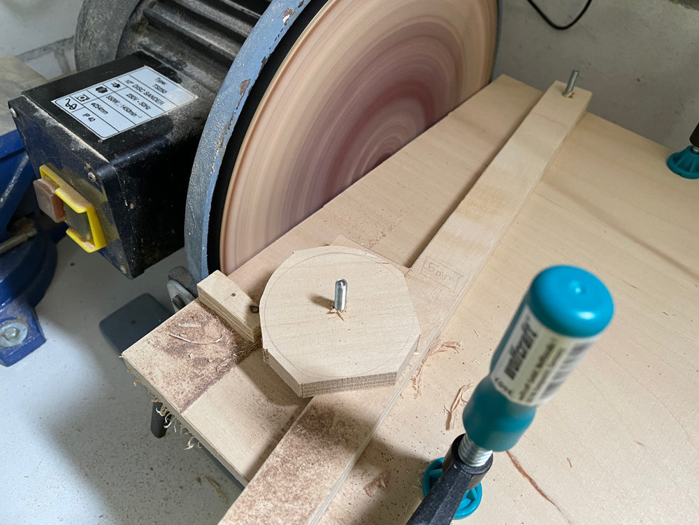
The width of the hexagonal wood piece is 8.6 centimeters.
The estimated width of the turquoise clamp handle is 3.0 centimeters.
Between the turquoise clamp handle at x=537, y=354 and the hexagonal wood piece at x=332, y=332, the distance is 14.6 centimeters.
